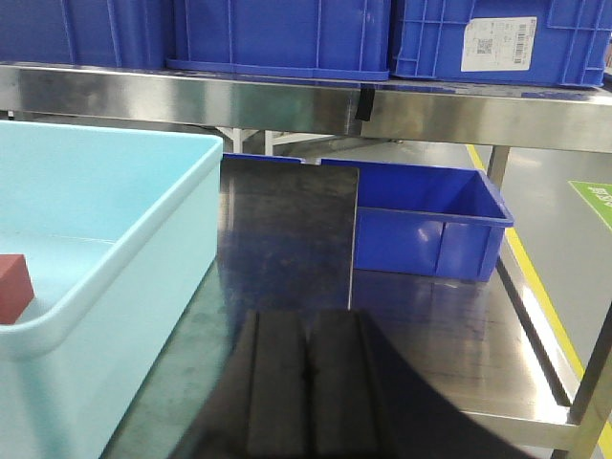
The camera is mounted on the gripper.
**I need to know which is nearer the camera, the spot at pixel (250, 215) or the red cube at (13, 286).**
The red cube at (13, 286).

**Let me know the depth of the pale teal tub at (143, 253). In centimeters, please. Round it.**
25cm.

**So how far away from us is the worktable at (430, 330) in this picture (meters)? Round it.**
1.02m.

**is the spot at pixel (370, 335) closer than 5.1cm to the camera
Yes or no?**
No.

